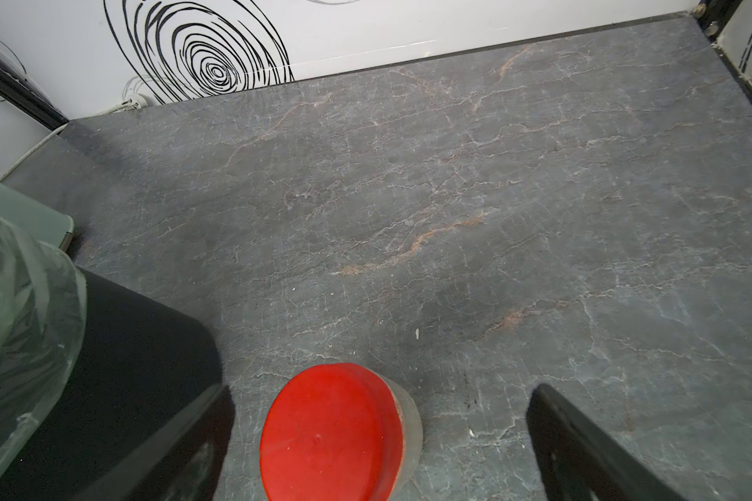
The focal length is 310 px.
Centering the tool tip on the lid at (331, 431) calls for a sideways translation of 25 mm to the left.
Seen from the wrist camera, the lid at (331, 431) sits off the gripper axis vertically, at 61 mm down.
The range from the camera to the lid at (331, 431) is 148 mm.
